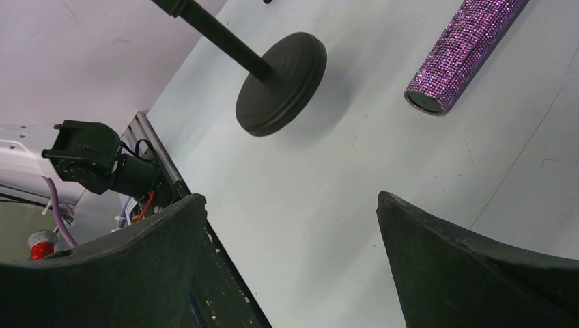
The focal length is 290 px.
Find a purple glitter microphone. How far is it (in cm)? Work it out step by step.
Position in the image: (481, 22)
Endpoints: (442, 33), (483, 62)
Apparent size = √((483 - 442)² + (62 - 33)²) = 50 px
Physical size ≈ 3.9 cm
Depth = focal length × physical size / apparent size = 290 × 3.9 / 50 = 22.6 cm
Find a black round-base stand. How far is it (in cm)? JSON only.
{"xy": [286, 72], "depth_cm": 27.9}
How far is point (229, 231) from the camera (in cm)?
34.4
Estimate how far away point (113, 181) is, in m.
0.432
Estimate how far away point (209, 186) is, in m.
0.406
